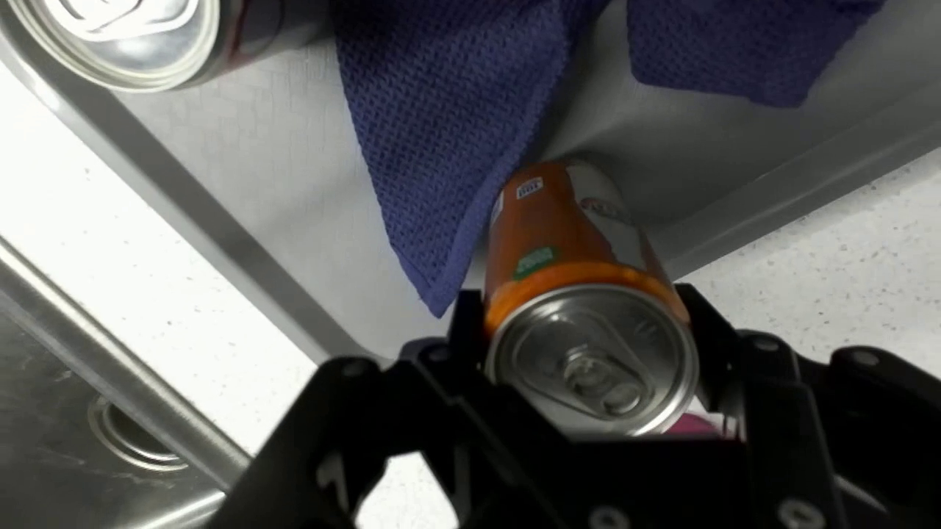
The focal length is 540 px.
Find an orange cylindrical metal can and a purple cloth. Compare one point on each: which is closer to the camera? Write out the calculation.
Orange cylindrical metal can: at (570, 241), depth ≈ 14.8 cm
Purple cloth: at (750, 48), depth ≈ 18.3 cm
Depths: 14.8 < 18.3
Closer to the camera: orange cylindrical metal can
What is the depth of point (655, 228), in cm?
27.3
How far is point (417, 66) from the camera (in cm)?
23.1
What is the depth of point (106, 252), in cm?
29.9
